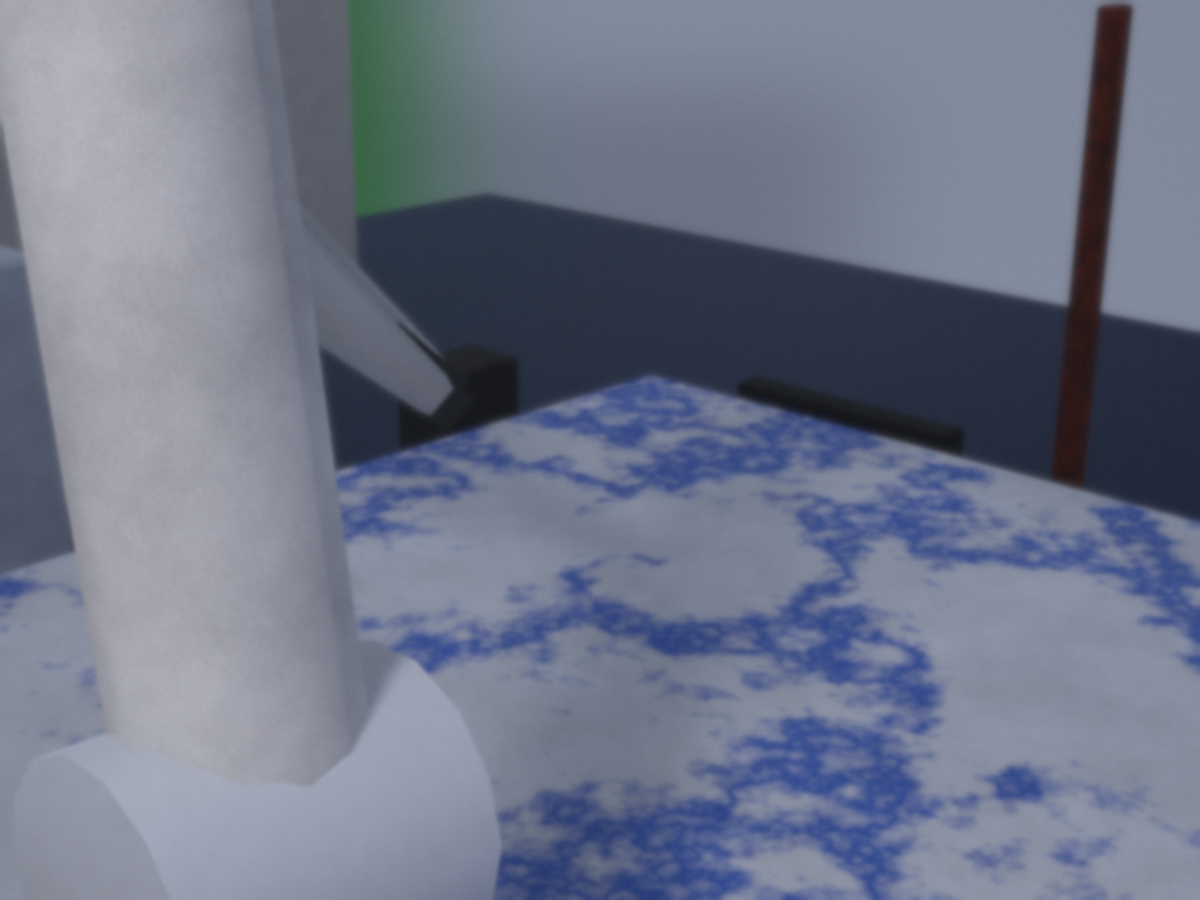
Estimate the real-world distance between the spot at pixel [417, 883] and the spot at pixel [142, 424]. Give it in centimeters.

It comes to 13.4 centimeters.

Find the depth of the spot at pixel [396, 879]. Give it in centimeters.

Approximately 43.2 centimeters.

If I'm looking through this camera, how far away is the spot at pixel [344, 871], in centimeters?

The camera is 42.1 centimeters from the spot at pixel [344, 871].

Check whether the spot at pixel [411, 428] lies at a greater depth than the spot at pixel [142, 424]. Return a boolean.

true

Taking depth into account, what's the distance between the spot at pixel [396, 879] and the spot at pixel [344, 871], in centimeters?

Around 1.6 centimeters.

